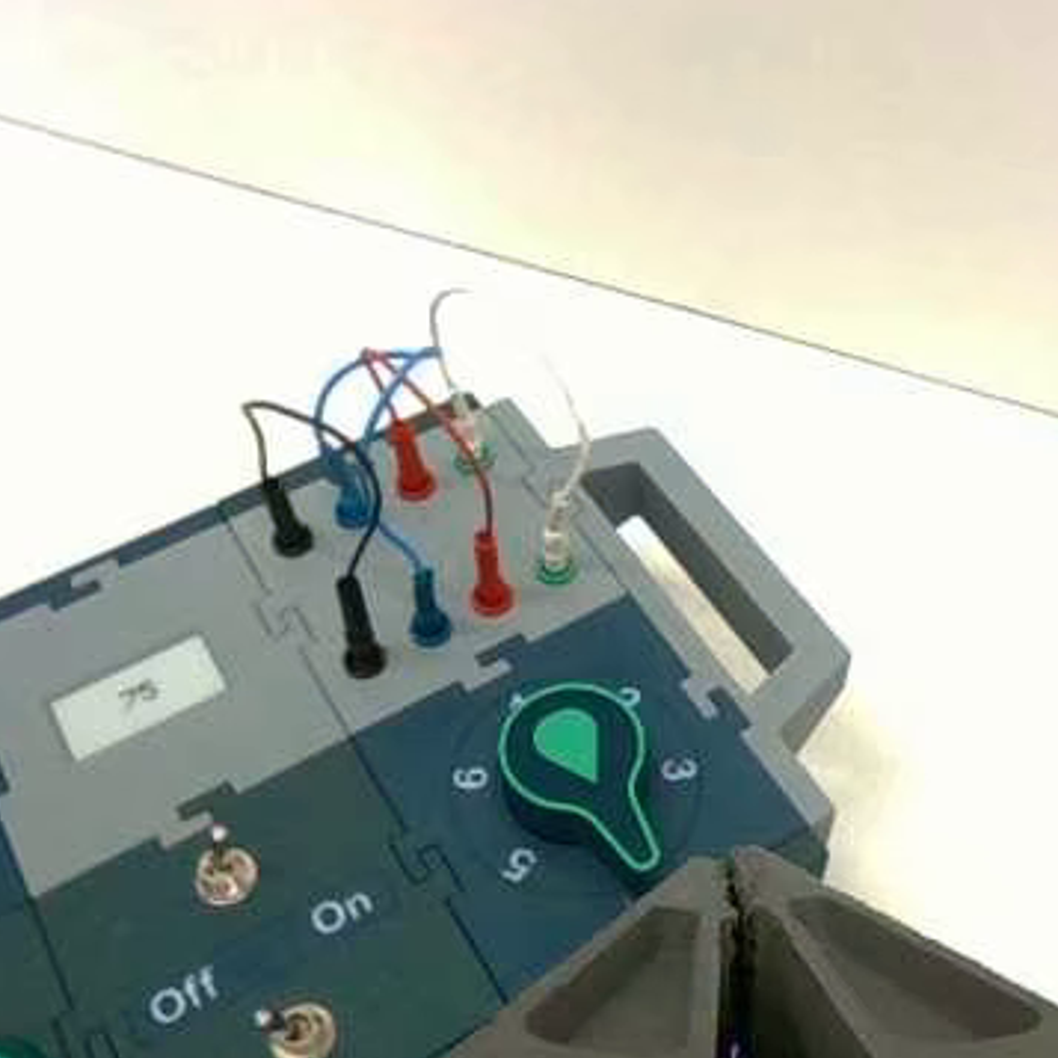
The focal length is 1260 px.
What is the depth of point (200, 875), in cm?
35.6
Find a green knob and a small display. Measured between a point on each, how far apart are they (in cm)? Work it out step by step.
Green knob: at (582, 774), depth: about 34.9 cm
Small display: at (137, 691), depth: about 38.9 cm
Offset in the image plane: about 14.1 cm
Depth offset = 38.9 - 34.9 = 4.0 cm
Total distance = sqrt(offset in the image plane^2 + depth offset^2) = sqrt(14.1^2 + 4.0^2) = 14.7 cm
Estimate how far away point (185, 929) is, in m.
0.347
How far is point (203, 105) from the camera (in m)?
0.619
